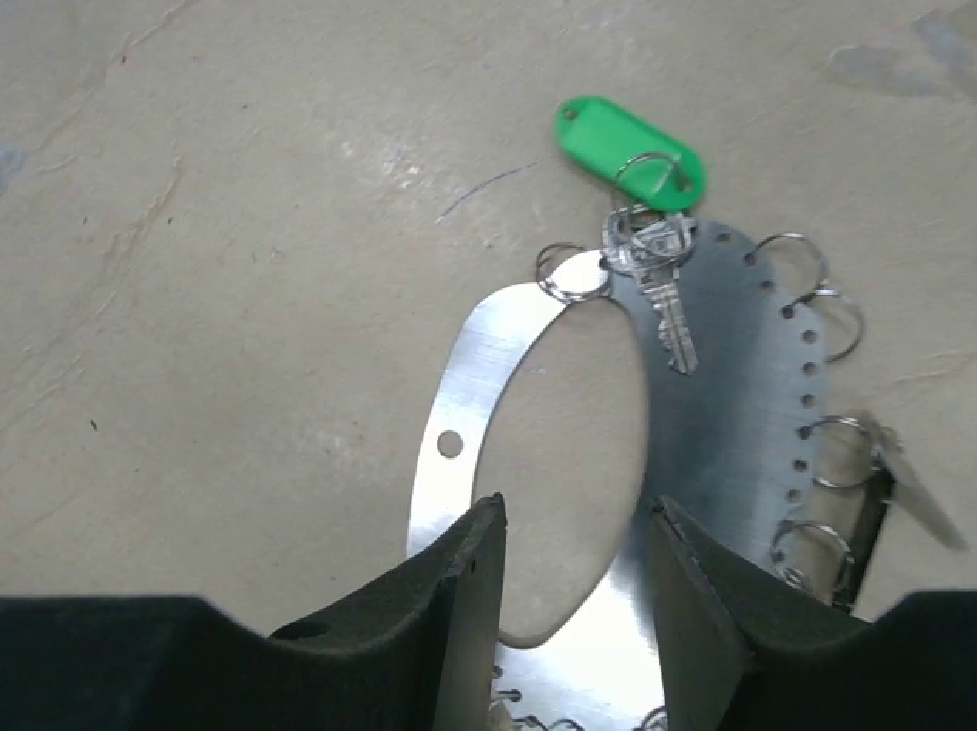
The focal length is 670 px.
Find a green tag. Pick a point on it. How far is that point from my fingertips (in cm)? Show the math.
Where the fingertips would meet: at (576, 498), depth ≈ 14.8 cm
Green tag: at (602, 134), depth ≈ 19.7 cm
Forward = object depth - fingertip depth = 19.7 - 14.8 = 4.9 cm
Right of the fingertips ≈ 0.7 cm
Down from the fingertips ≈ -9.8 cm
Total distance = sqrt(forward^2 + right^2 + down^2) = sqrt(4.9^2 + 0.7^2 + (-9.8)^2) = 11.0 cm
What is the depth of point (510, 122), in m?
0.206
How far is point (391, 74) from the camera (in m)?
0.207
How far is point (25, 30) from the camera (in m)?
0.214
